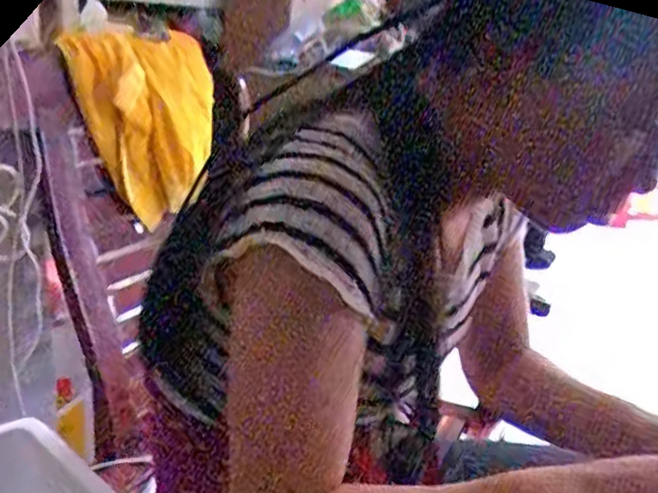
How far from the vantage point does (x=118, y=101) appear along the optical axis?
3.318 ft

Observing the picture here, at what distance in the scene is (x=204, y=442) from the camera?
0.60 meters

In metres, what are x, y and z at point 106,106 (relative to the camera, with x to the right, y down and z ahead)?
(-0.326, -0.205, 1.000)

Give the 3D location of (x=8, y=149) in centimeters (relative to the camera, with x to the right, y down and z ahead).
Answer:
(-38.7, -11.8, 82.6)

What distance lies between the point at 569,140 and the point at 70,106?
0.80 m

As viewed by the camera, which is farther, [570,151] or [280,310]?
[280,310]

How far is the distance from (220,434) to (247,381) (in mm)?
77

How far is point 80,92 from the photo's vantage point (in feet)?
3.19

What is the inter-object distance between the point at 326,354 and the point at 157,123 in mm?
690

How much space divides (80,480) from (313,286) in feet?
1.06

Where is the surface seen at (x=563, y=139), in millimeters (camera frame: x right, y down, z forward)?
(131, -60, 381)

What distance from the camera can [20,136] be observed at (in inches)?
32.58

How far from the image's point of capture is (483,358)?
718 mm

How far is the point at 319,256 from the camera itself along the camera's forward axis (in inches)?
17.01

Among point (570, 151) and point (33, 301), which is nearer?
point (570, 151)

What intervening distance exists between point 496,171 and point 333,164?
17.1cm

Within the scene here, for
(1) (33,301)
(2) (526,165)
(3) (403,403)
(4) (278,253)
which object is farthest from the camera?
(1) (33,301)

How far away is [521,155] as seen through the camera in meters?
0.50

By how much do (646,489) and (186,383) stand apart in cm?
37.1

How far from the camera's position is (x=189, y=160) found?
1.08 metres

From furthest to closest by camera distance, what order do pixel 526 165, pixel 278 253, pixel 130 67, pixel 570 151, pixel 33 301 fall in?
1. pixel 130 67
2. pixel 33 301
3. pixel 526 165
4. pixel 278 253
5. pixel 570 151

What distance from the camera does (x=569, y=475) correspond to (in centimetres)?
45.5

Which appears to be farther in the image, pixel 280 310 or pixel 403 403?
pixel 403 403
